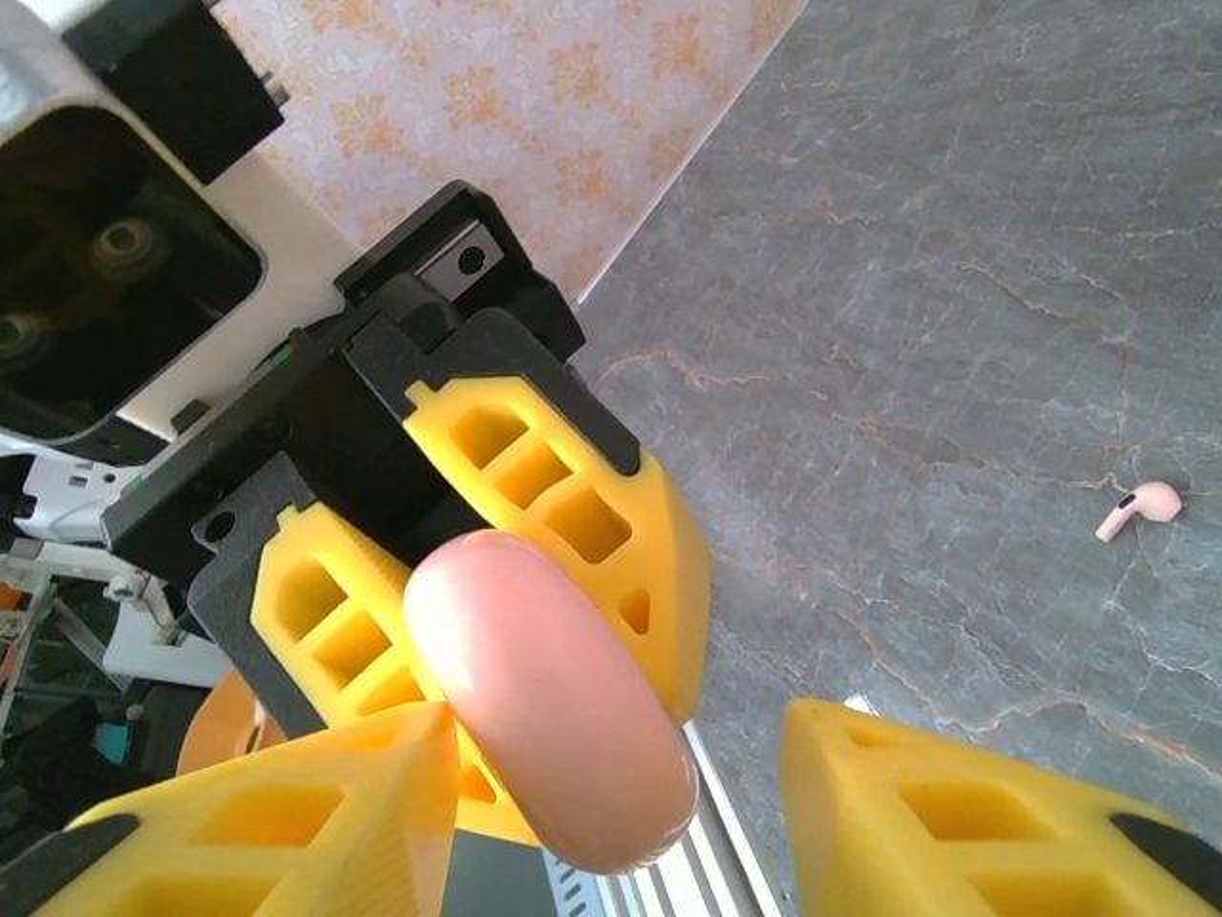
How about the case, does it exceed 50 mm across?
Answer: no
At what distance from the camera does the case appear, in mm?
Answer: The depth of the case is 86 mm.
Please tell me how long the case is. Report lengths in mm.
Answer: Measured end to end, the case is approximately 46 mm.
